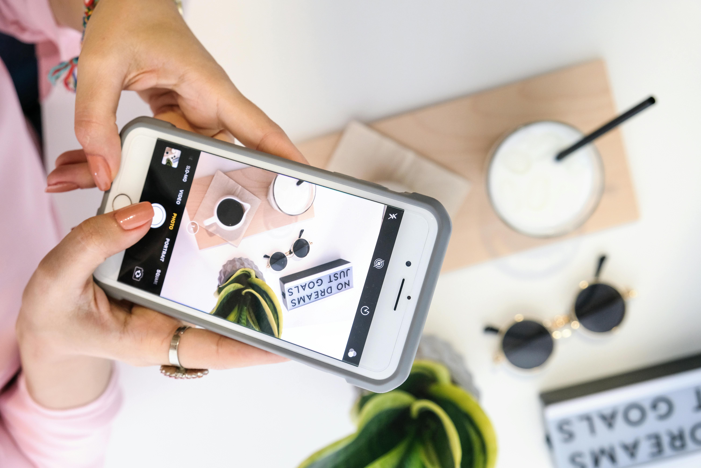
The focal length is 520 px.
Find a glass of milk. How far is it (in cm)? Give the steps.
Pixel: (544, 180)
Edges: (492, 157), (597, 202)
Size in the image = √((597 - 492)² + (202 - 157)²) = 114 px
True size ≈ 7.6 cm
Depth = focal length × true size / size in the image = 520 × 7.6 / 114 = 34.7 cm
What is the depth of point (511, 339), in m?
0.364
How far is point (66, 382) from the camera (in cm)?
29.2
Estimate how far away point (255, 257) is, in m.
0.270
